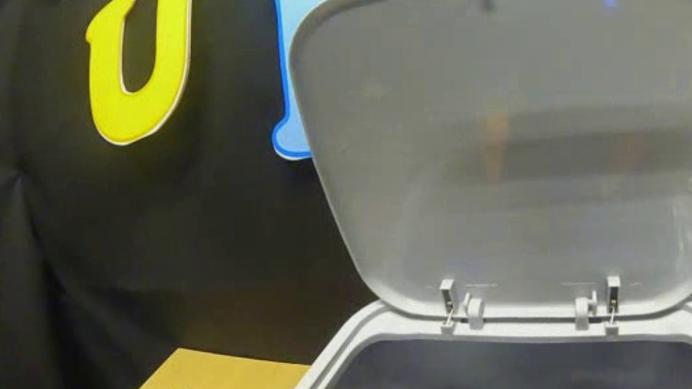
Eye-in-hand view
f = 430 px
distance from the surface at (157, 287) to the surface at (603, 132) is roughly 70.6 cm
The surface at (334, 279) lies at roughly 50.1 cm from the camera.
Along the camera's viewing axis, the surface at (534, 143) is 15.5 cm out.
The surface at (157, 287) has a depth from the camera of 66.5 cm.
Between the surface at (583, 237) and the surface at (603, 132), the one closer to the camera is the surface at (603, 132).
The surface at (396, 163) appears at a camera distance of 18.8 cm.
